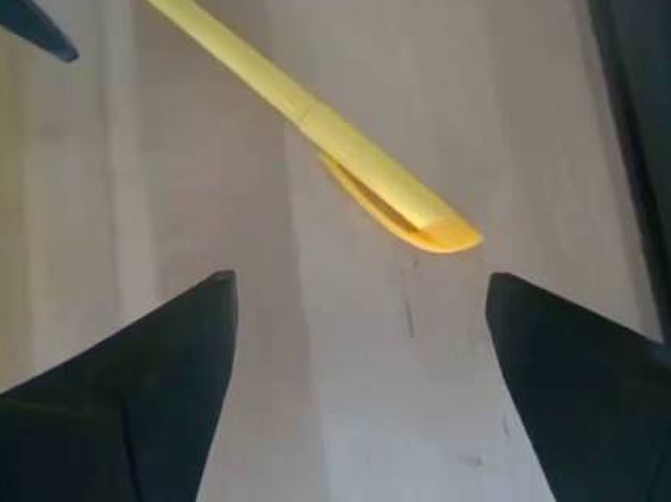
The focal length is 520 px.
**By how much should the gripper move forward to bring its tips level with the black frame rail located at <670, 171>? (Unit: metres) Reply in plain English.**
The fingertips would draw level with the black frame rail located at <670, 171> after a forward move of 0.038 m.

